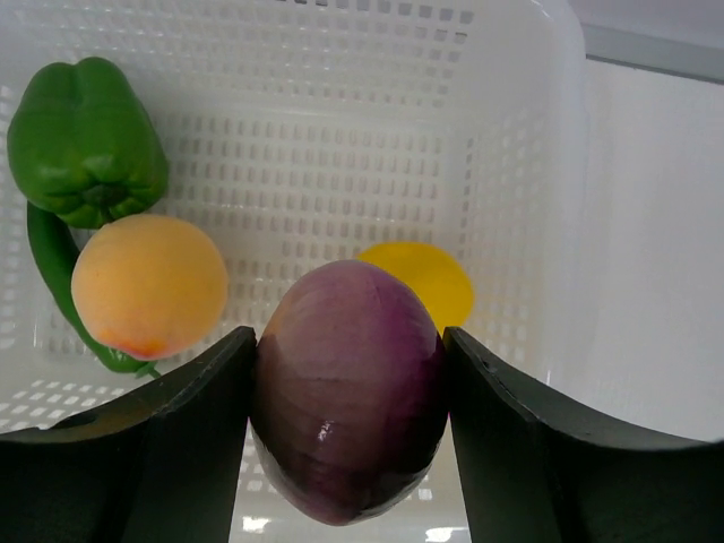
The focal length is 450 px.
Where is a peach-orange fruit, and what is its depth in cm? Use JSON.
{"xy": [147, 283], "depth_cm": 21.8}
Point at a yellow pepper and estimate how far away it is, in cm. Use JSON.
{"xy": [424, 281], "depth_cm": 23.4}
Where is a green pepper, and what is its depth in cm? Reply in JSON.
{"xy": [85, 141], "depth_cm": 22.9}
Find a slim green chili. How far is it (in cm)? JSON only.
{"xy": [57, 283], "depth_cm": 26.6}
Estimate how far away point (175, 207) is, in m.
0.296
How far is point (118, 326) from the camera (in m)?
0.215
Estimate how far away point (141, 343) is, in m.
0.220
